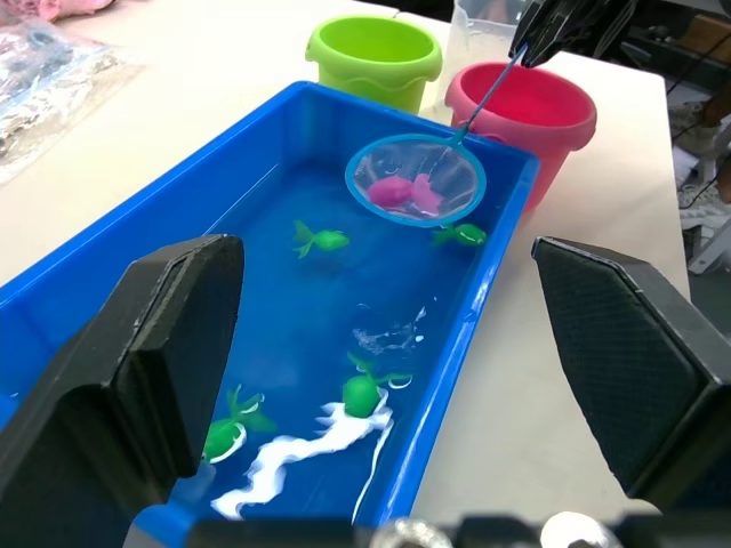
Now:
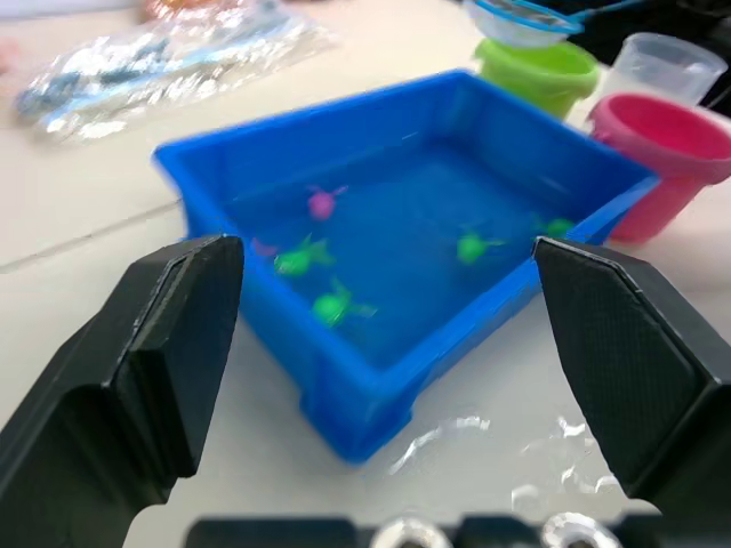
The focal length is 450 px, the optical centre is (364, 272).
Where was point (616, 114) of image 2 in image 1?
[471, 96]
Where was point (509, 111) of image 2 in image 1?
[367, 117]
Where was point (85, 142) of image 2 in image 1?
out of view
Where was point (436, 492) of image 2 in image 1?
out of view
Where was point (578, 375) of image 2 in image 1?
on the gripper
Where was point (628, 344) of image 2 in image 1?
on the gripper
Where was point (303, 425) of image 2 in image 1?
out of view
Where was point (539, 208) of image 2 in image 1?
hidden
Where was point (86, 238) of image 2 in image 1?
out of view
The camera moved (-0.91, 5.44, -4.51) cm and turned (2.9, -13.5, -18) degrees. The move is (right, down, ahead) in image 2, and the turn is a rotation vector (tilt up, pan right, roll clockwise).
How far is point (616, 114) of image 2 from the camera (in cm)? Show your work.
In image 1: (471, 96)
Lens distortion: small
Corrected for the turn = (471, 96) rotated by (-2.9, 13.5, 18) degrees = (640, 167)
Parallax in y = 167 - 114 = 53 px
Pixels from centre = 167 - 272 = -105 px
Depth = (focal length * move down - pixels from centre * move ahead) / parallax = (450 * 5.44 - (-105) * (-4.51)) / 53 = (2448 - 473.55) / 53 = 1974.45 / 53 = 37.3 cm
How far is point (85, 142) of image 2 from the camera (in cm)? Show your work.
In image 1: out of view, so can't triangulate
Estimated depth ~ 37.5 cm
